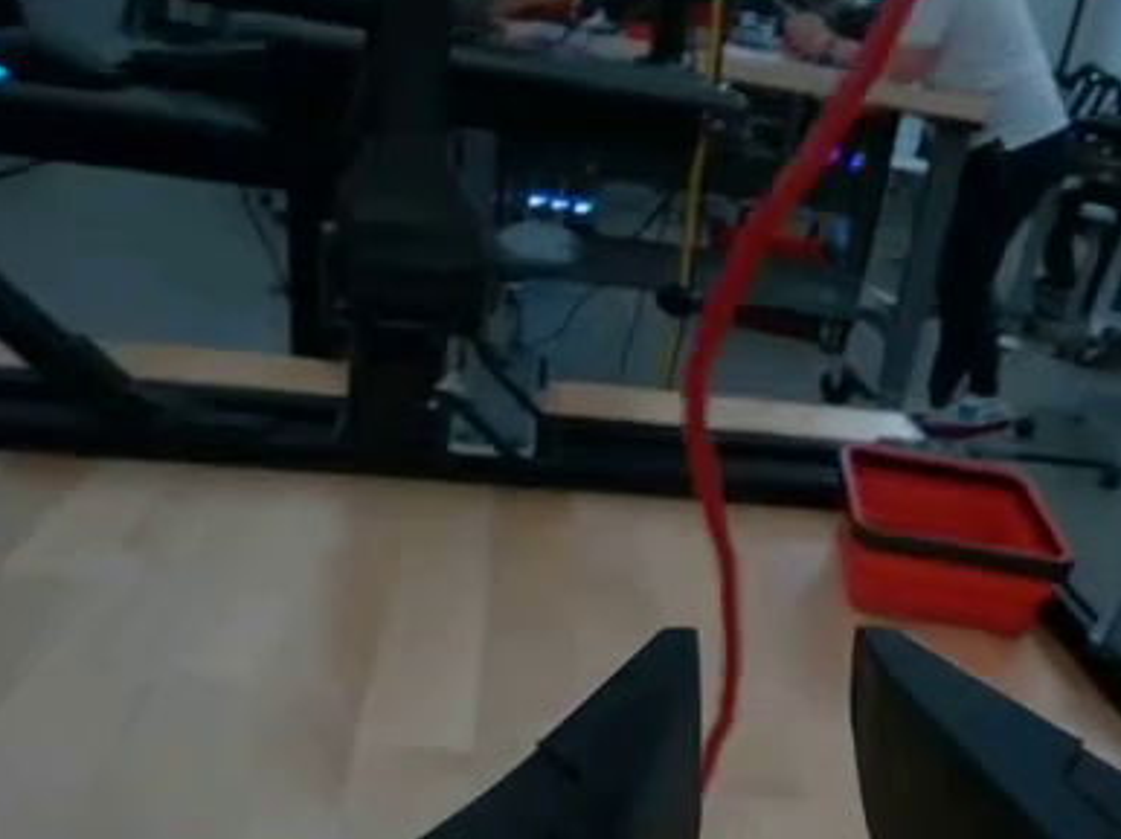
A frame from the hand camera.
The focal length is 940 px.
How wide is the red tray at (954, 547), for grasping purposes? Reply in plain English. In reality, the red tray at (954, 547) is 11.4 cm wide.
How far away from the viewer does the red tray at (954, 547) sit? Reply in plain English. The red tray at (954, 547) is at a depth of 46.3 cm.
